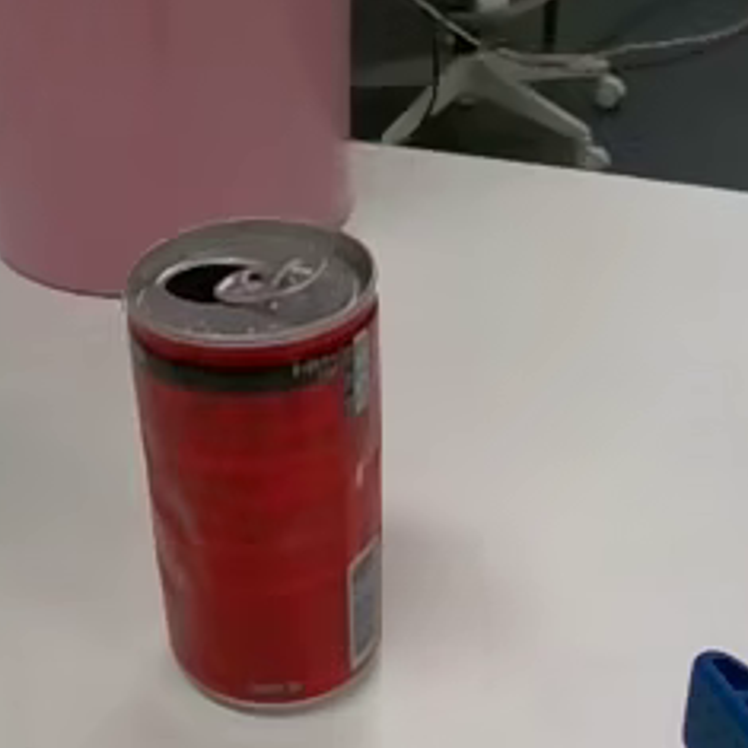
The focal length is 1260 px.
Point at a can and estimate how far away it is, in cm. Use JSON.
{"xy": [259, 463], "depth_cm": 25.0}
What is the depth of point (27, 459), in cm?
38.3
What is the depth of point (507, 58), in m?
2.669
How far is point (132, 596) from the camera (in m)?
0.327
